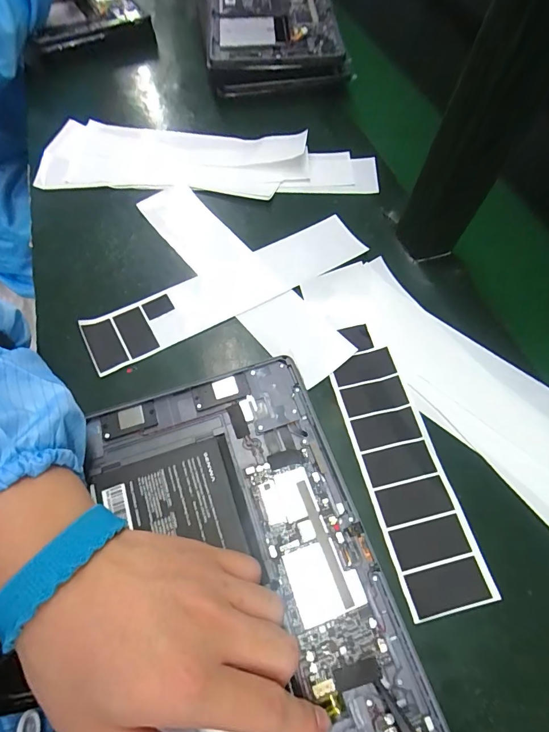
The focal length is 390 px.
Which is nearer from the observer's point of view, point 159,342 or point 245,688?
point 245,688

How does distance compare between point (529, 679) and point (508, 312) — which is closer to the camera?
point (529, 679)

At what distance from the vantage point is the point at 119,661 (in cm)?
15.2

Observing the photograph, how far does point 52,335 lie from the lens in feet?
1.11

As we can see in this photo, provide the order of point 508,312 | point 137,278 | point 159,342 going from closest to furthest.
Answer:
point 159,342, point 137,278, point 508,312

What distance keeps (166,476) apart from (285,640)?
0.383 ft

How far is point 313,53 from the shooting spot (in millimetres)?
472

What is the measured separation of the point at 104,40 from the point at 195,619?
2.390 ft

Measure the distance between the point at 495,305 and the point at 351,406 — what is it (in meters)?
0.24

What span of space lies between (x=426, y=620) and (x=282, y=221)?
0.35m

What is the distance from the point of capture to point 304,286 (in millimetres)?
355

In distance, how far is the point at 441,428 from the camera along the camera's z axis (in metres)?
0.30

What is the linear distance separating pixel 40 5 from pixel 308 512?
73.2 centimetres

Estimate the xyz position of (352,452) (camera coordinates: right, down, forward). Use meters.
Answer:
(0.058, 0.065, 0.291)

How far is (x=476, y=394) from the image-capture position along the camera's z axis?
307mm

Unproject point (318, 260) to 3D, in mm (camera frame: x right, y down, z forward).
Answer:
(41, -99, 364)

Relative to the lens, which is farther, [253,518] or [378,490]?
[378,490]

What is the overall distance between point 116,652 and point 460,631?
201 mm

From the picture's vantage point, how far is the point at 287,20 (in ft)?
1.87

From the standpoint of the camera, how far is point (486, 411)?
30.1 centimetres

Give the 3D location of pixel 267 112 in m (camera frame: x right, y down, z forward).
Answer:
(-0.010, -0.340, 0.520)

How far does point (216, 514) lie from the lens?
24.2 cm

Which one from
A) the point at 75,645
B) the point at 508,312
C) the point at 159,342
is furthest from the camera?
the point at 508,312
